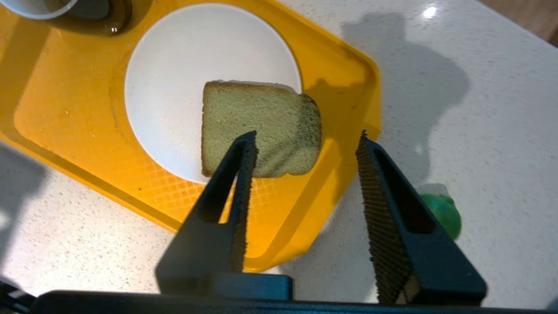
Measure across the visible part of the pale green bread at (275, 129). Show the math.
Real size ~ 13.1 cm
Edges: (202, 128), (321, 131)
Size in the image = sqrt((321 - 202)**2 + (131 - 128)**2) = 119 px
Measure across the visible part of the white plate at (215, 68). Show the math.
Real size ~ 19.7 cm
Edges: (139, 142), (265, 21)
Size in the image = sqrt((265 - 139)**2 + (142 - 21)**2) = 175 px
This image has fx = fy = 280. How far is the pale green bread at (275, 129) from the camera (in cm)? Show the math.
Distance from the camera = focal length * real size / size in the image = 280 * 13.1 / 119 = 30.8 cm
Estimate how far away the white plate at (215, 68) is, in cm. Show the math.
Distance from the camera = focal length * real size / size in the image = 280 * 19.7 / 175 = 31.5 cm
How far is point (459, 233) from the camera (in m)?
0.299
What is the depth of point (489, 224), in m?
0.359
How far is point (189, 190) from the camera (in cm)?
34.9
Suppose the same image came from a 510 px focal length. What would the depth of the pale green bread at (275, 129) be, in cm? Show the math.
Distance from the camera = focal length * real size / size in the image = 510 * 13.1 / 119 = 56.1 cm
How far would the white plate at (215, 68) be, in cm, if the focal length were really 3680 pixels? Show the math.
Distance from the camera = focal length * real size / size in the image = 3680 * 19.7 / 175 = 414.3 cm
